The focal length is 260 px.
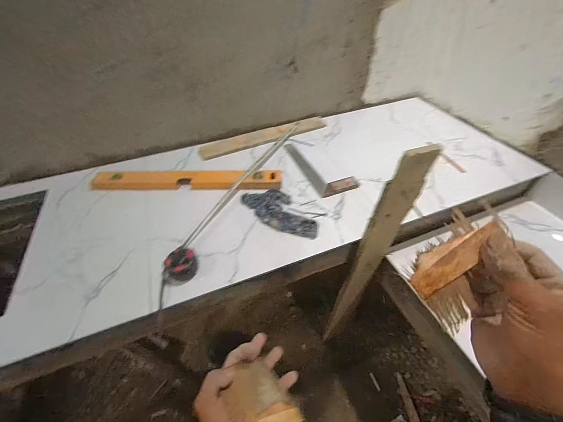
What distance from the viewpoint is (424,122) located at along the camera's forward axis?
1016mm

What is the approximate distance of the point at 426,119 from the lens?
1032 mm

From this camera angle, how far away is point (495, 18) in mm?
860

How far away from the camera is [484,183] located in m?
0.80

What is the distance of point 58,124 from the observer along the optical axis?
821mm

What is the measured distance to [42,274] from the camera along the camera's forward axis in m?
0.60

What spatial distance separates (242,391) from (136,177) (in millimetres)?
700

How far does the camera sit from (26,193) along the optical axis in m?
0.83

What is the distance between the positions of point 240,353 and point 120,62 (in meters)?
0.82

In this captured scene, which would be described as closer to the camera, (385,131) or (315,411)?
(385,131)

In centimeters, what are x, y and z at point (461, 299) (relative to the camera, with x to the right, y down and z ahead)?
(15.8, 7.8, 22.7)

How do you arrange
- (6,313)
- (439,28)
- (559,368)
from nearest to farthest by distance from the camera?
(559,368)
(6,313)
(439,28)

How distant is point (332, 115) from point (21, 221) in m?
1.19

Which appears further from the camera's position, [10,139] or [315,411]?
[315,411]

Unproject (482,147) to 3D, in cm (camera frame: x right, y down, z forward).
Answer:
(69.1, -21.7, 89.1)

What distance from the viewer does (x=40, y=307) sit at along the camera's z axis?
0.61 m

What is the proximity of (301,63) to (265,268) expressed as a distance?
0.70 m

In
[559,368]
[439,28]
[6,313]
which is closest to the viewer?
[559,368]

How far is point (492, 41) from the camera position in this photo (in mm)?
886

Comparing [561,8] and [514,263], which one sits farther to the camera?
[561,8]

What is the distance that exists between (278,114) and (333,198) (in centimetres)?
44.9

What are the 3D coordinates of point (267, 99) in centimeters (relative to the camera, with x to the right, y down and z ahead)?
(-5.2, -41.2, 95.9)

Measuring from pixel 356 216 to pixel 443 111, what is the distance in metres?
0.76
